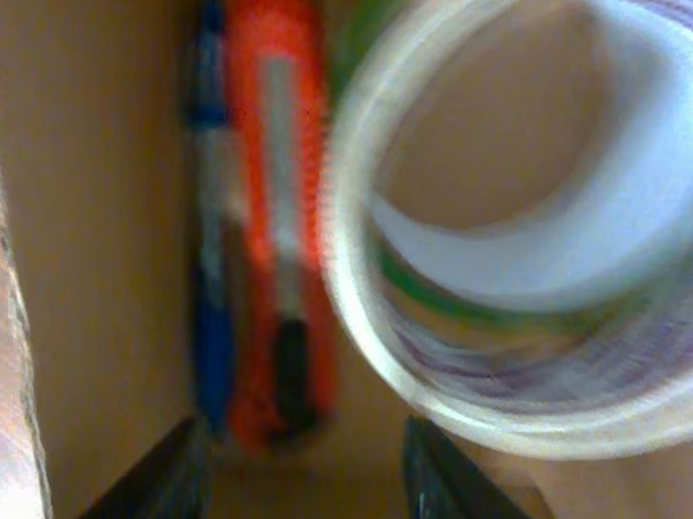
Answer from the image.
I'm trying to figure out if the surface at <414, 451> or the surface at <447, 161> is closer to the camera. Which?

surface at <414, 451>

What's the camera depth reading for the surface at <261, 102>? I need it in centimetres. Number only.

13.8

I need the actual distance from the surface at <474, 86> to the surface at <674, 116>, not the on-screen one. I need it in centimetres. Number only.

5.3

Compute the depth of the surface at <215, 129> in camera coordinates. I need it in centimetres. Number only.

14.5

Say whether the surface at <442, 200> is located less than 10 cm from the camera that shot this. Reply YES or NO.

NO

